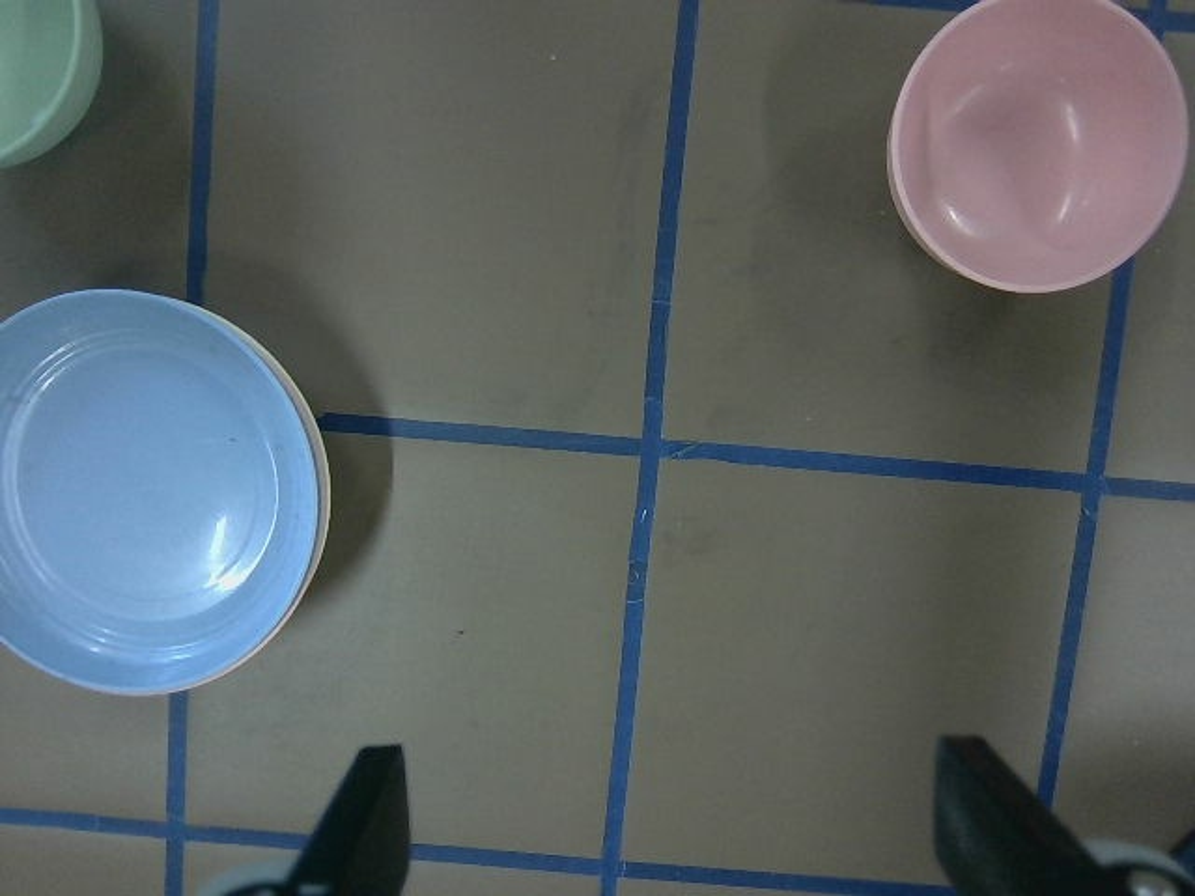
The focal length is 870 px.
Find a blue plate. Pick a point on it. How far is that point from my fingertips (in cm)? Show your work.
Where the fingertips would meet: pixel (665, 760), depth ~ 16.0 cm
Blue plate: pixel (163, 467), depth ~ 45.6 cm
Ahead = object depth - fingertip depth = 45.6 - 16.0 = 29.6 cm
Right of the fingertips ~ -24.2 cm
Down from the fingertips ~ -4.7 cm
Straight-line distance = sqrt(ahead**2 + right**2 + down**2) = sqrt(29.6**2 + (-24.2)**2 + (-4.7)**2) = 38.5 cm
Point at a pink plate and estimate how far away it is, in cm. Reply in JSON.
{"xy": [1039, 131], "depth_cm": 43.4}
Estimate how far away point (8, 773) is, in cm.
48.6
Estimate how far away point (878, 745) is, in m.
0.48
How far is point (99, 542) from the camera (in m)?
0.46
